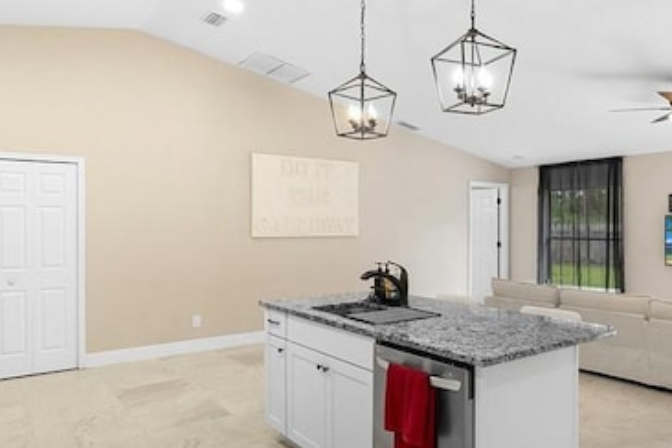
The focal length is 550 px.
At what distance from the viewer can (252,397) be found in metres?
4.58

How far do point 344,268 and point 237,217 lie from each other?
1.58 meters

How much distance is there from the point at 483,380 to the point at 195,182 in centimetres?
476

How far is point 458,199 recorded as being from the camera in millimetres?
8382

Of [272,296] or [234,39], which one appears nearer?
[234,39]

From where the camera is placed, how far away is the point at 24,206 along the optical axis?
547 centimetres

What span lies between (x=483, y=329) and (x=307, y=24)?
3.55 metres

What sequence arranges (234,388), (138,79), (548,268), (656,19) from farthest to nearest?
(548,268) → (138,79) → (234,388) → (656,19)

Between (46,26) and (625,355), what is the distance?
6038 millimetres

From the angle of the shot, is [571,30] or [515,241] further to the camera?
[515,241]

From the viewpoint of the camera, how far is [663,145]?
6.71 m

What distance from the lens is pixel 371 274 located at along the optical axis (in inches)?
129

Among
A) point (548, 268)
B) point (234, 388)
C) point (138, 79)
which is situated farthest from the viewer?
point (548, 268)

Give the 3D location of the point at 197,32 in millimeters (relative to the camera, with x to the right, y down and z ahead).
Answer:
(-1337, -1900, 5682)

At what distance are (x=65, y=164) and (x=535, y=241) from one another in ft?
21.6

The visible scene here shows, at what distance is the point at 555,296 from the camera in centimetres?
505

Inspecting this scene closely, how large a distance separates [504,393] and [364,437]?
85 centimetres

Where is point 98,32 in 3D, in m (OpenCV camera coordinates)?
(-2.29, -1.88, 5.75)

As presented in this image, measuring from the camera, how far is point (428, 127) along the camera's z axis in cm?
744

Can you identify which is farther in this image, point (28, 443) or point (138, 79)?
point (138, 79)

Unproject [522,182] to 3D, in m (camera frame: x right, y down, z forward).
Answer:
(3.12, -0.69, 8.90)

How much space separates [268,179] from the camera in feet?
21.8

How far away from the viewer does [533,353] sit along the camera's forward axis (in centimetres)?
210
